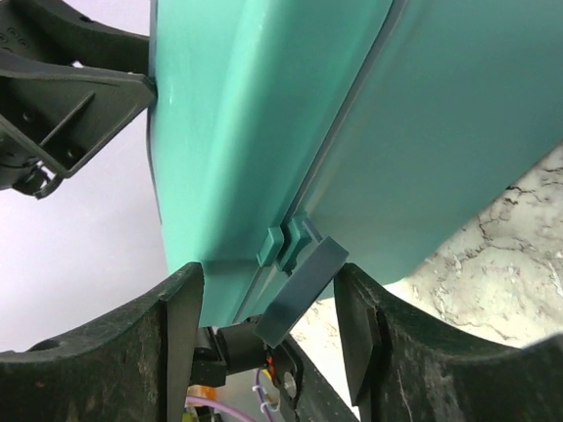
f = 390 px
Q: Give me the depth of the spot at (x=368, y=111). Answer in mm. Answer in JSON.
A: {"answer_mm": 115}
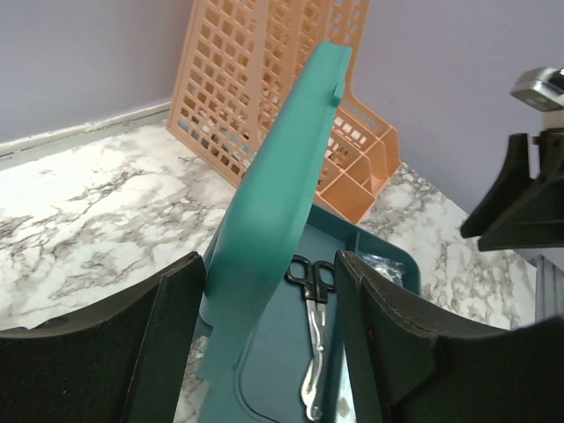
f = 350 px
Q: Give me the depth of the spot at (x=536, y=344). Answer in mm. Answer in JSON.
A: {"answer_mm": 37}
